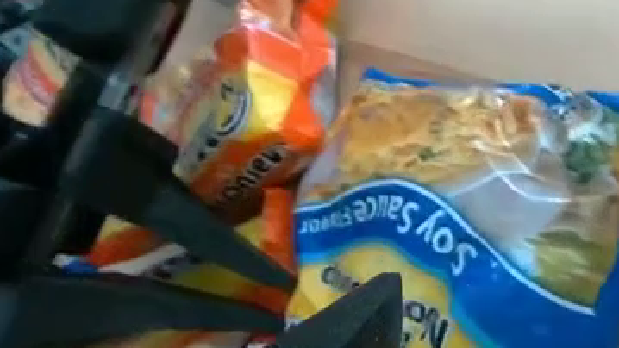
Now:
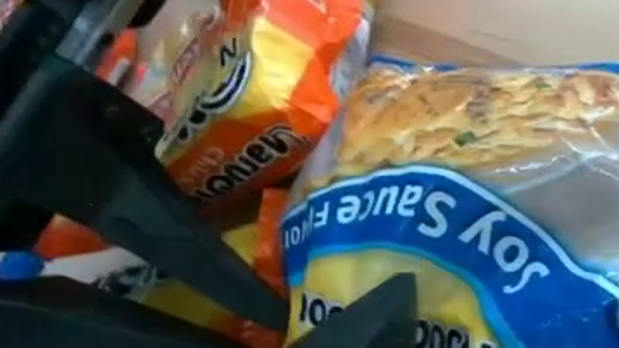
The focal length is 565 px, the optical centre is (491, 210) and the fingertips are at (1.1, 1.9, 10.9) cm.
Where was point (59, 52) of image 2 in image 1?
[99, 102]
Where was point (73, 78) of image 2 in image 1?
[119, 122]
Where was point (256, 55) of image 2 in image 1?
[252, 92]
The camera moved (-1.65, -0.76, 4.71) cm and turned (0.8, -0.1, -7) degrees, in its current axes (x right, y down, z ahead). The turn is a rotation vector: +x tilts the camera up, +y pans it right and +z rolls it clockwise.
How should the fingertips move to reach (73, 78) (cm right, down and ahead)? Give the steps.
Match in image 1: (119, 122)
Lens distortion: small
With the camera's turn undone = (119, 122) rotated by (-0.8, 0.1, 7) degrees = (134, 86)
Disparity in x = 134 - 73 = 61 px
Pixels from centre = 134 - 491 = -357 px
Depth = (focal length · move right - pixels from centre · move ahead) / disparity = (565 · (-1.65) - (-357) · 4.71) / 61 = (-932.25 - (-1681.47)) / 61 = 749.22 / 61 = 12.3 cm
Right of the camera = (x - centre x) · depth / focal length = (73 - 491) · 12.3 / 565 = -9.1 cm
Down from the camera = (y - centre y) · depth / focal length = (78 - 210) · 12.3 / 565 = -2.9 cm
Offset = (right, down, depth) - fingertips = (-9.1, -2.9, 12.3) - (1.1, 1.9, 10.9) = (-10.2, -4.8, 1.4) cm
Between the fingers? no
